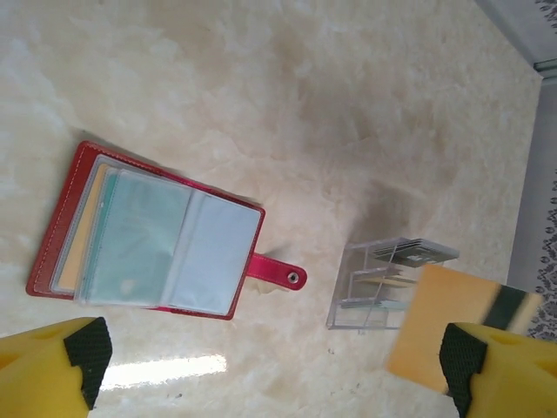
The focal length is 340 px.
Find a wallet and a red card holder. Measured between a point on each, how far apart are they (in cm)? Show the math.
Wallet: pixel (140, 235), depth ≈ 24.4 cm
Red card holder: pixel (262, 267), depth ≈ 31.7 cm
Difference across the image ≈ 9.2 cm
Depth difference = 31.7 − 24.4 = 7.3 cm
Distance = √(difference across the image² + depth difference²) = √(9.2² + 7.3²) = 11.7 cm
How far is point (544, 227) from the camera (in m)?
0.672
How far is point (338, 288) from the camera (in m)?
0.387
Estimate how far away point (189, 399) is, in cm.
29.1
